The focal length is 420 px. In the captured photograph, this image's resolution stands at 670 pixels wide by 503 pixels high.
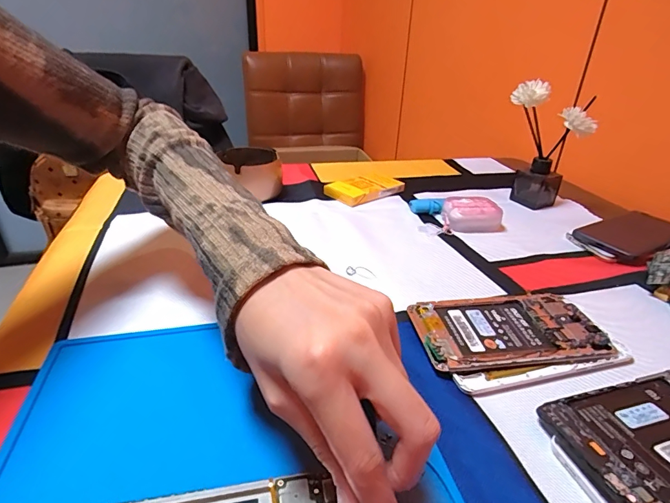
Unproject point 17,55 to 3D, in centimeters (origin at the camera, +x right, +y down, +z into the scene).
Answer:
(-18.9, -11.7, 25.5)

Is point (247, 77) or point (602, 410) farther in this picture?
point (247, 77)

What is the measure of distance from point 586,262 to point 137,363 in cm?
43.0

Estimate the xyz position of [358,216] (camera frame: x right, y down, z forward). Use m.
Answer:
(0.030, -0.044, 0.518)

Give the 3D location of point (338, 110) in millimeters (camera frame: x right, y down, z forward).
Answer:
(12, -494, 1463)

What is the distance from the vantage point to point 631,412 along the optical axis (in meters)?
0.249

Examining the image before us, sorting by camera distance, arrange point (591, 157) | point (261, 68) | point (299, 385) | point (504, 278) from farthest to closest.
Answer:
point (261, 68)
point (591, 157)
point (504, 278)
point (299, 385)

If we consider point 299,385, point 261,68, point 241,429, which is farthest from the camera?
point 261,68

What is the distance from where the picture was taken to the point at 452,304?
33.8cm

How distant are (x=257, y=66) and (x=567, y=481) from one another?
1.418 m

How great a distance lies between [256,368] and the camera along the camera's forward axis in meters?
0.191

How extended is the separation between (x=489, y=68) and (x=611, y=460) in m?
1.005

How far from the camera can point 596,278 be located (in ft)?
1.346

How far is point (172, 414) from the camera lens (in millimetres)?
255

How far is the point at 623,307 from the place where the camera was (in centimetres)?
37.4

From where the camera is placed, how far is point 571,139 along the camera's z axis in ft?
2.511

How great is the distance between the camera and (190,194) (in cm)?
26.2

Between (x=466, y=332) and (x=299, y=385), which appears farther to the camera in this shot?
(x=466, y=332)

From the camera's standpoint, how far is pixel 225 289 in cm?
20.9

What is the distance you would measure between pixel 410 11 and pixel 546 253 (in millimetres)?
1041

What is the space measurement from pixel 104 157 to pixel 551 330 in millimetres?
377

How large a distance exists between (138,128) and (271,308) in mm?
219

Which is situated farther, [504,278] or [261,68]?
[261,68]
